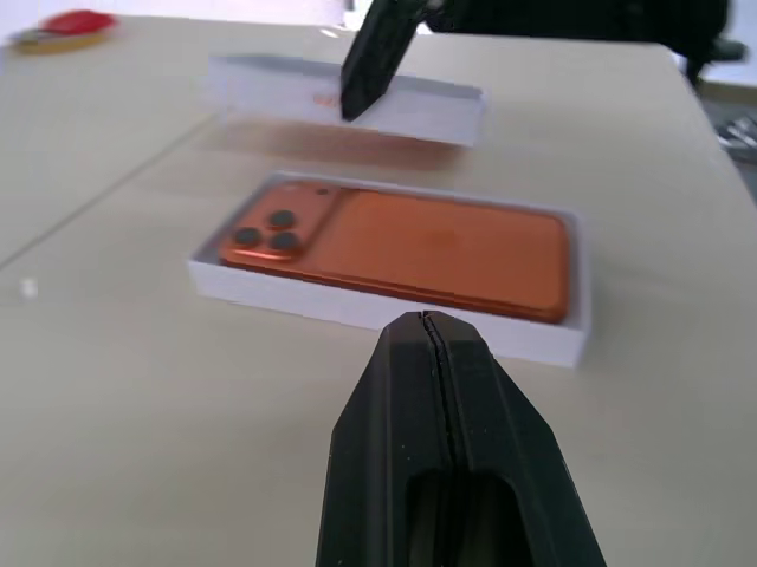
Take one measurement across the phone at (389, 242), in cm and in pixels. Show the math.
True size ≈ 15.7 cm
Edge pixels: (241, 219), (569, 271)
Apparent size = √((569 - 241)² + (271 - 219)²) = 332 px
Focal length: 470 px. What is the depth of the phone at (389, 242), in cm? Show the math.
Depth = focal length · true size / apparent size = 470 · 15.7 / 332 = 22.2 cm
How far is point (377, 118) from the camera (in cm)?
29.9
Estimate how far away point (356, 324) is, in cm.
21.0
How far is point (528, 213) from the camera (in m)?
0.231
